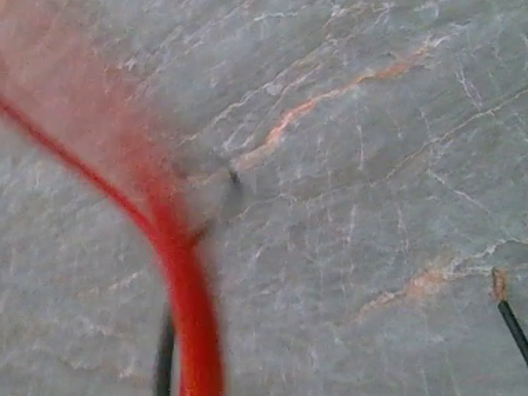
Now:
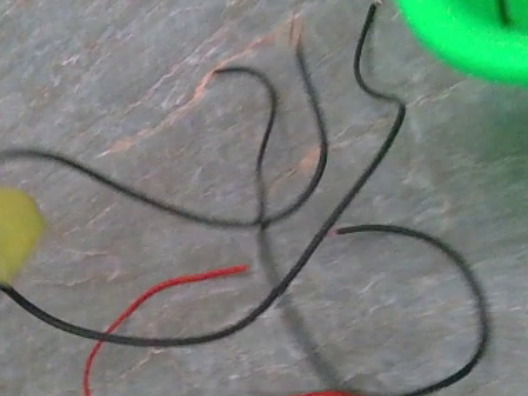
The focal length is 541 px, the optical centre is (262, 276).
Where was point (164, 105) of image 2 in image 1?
[226, 146]
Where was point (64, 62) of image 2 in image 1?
[119, 66]
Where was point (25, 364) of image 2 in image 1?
out of view
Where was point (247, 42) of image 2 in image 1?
[354, 73]
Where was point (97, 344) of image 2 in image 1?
out of view
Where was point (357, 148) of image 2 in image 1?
[515, 283]
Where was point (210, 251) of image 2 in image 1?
[254, 383]
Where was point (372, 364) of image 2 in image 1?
out of view
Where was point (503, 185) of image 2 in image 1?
out of view
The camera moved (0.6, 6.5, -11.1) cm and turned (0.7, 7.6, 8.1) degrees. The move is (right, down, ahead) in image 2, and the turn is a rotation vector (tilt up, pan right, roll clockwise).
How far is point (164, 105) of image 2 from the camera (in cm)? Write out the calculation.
Match in image 1: (226, 146)
Lens distortion: small
Corrected for the turn = (226, 146) rotated by (-0.7, -7.6, -8.1) degrees = (135, 162)
Disparity in y = 162 - 105 = 57 px
Pixels from centre = 162 - 276 = -114 px
Depth = (focal length * move down - pixels from centre * move ahead) / disparity = (541 * 6.5 - (-114) * (-11.1)) / 57 = (3516.5 - 1265.4) / 57 = 2251.1 / 57 = 39.5 cm
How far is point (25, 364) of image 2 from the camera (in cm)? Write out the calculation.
Match in image 1: out of view, so can't triangulate
Depth by eye: about 40.2 cm
